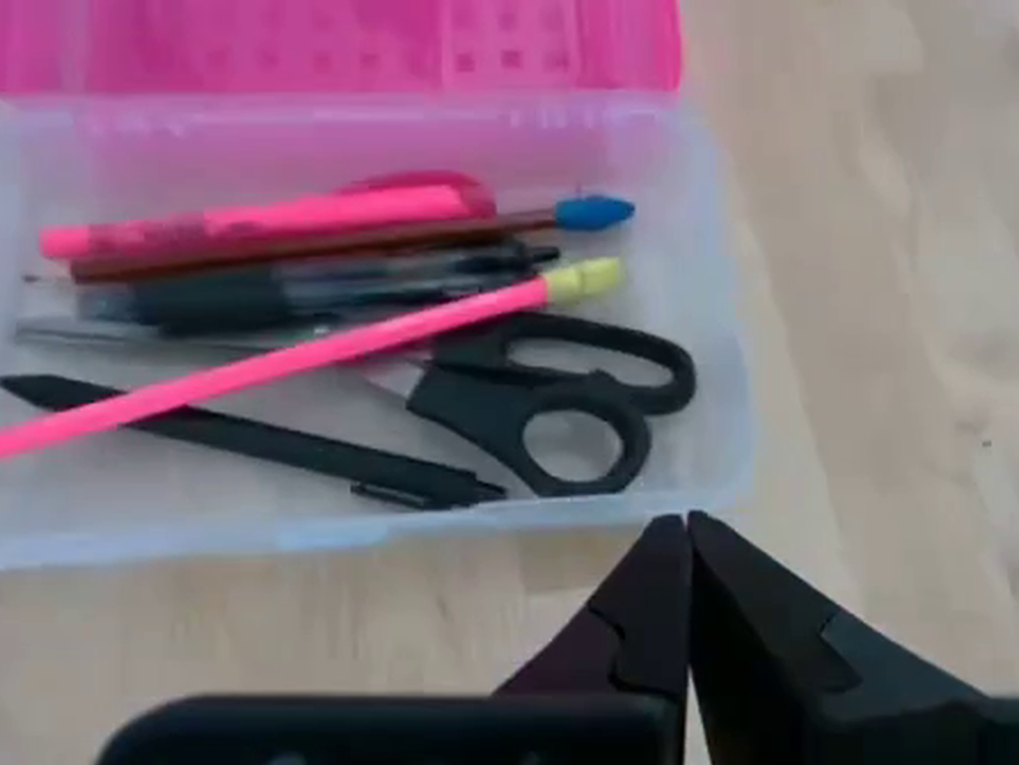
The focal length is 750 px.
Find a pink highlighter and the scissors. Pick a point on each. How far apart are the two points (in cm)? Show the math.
Pink highlighter: at (395, 204), depth ≈ 22.5 cm
Scissors: at (465, 388), depth ≈ 20.6 cm
Difference in the image plane ≈ 6.2 cm
Depth difference = 22.5 - 20.6 = 1.9 cm
Straight-line distance = √(difference in the image plane² + depth difference²) = √(6.2² + 1.9²) = 6.5 cm
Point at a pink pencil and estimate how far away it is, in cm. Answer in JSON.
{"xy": [578, 282], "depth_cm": 22.0}
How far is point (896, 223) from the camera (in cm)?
26.1
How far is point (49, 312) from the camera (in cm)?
20.9
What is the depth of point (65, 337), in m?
0.207
